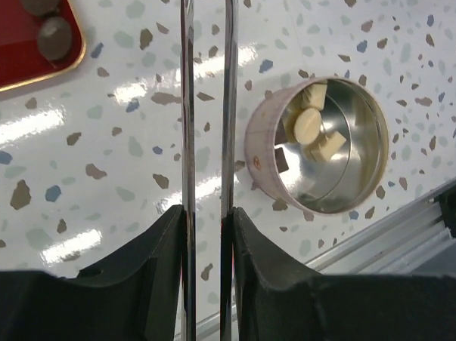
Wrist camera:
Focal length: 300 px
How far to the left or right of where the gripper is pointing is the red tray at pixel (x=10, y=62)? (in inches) Maybe 6.7 inches left.
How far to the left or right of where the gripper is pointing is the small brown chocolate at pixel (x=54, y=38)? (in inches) Maybe 5.1 inches left.
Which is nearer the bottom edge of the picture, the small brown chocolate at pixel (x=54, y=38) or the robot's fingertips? The robot's fingertips are nearer the bottom of the picture than the small brown chocolate at pixel (x=54, y=38).
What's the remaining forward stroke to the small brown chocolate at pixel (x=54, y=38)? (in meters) 0.156 meters forward.
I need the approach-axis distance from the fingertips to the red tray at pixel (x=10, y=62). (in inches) 5.9 inches or so.
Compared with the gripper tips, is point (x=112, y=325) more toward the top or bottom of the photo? Point (x=112, y=325) is nearer the bottom of the photo than the gripper tips.
